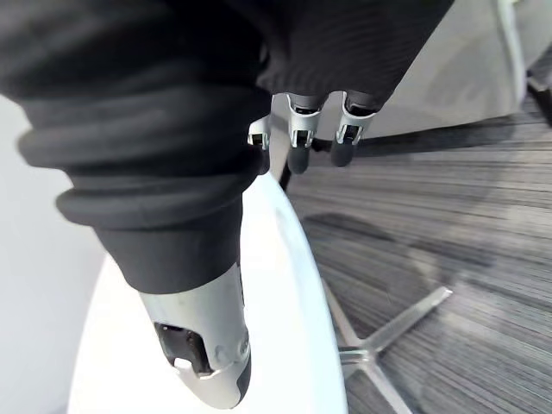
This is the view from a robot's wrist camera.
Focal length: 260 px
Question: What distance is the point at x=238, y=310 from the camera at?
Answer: About 7.6 cm.

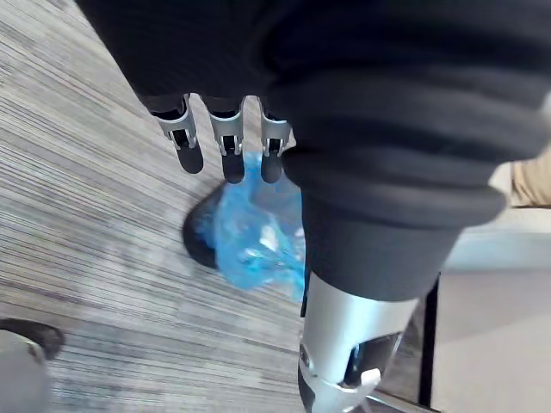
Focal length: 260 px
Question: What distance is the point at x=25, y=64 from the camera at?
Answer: About 43.5 cm.

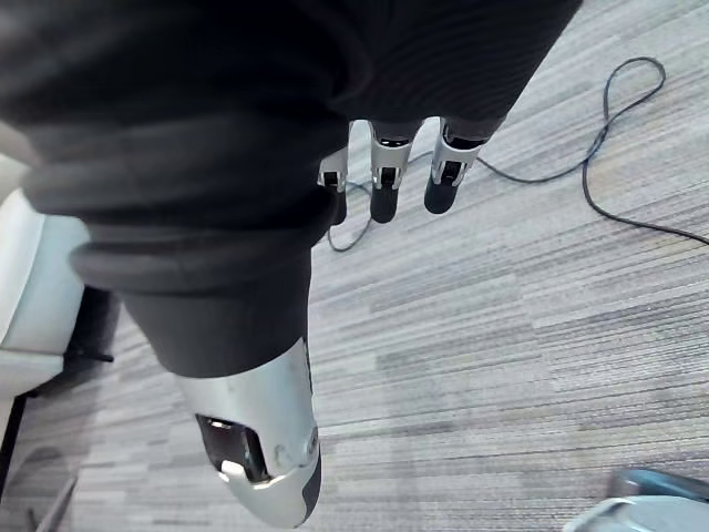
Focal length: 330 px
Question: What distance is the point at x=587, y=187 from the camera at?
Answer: About 55.2 cm.

